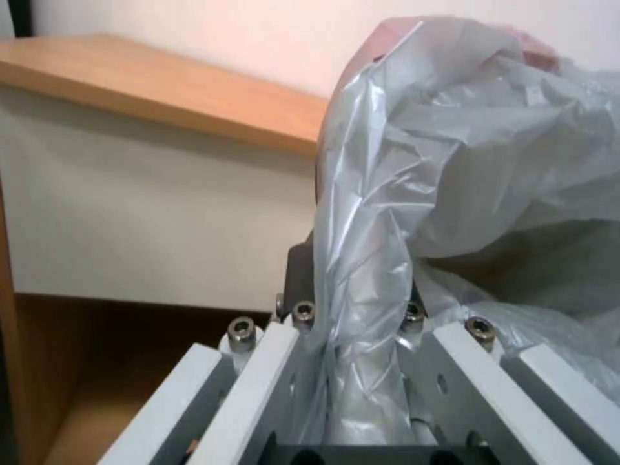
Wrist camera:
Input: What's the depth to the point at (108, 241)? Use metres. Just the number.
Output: 0.284
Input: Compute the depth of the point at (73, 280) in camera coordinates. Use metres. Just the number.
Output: 0.287
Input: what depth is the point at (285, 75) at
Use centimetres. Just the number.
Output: 58.8
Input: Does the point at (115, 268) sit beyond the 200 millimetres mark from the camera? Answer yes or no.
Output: yes
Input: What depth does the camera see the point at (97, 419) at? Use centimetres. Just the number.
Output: 44.0
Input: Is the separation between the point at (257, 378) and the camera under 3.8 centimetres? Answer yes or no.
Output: no
